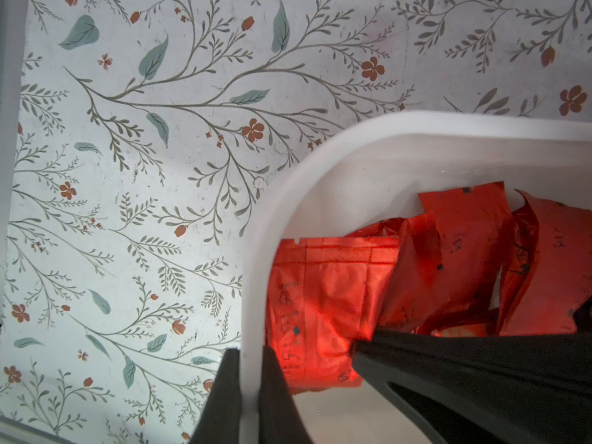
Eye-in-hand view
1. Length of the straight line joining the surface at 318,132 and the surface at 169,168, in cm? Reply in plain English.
Measured point to point, the surface at 318,132 and the surface at 169,168 are 11.9 centimetres apart.
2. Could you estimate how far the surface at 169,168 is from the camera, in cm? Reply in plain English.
The photo places the surface at 169,168 at a depth of 18.7 centimetres.
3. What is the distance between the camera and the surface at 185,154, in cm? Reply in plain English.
The z-distance from the camera to the surface at 185,154 is 18.6 centimetres.
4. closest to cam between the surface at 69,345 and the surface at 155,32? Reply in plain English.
Of the surface at 69,345 and the surface at 155,32, nearest the camera position is the surface at 155,32.
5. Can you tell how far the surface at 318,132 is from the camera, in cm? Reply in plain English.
The surface at 318,132 sits 18.9 centimetres from the camera.
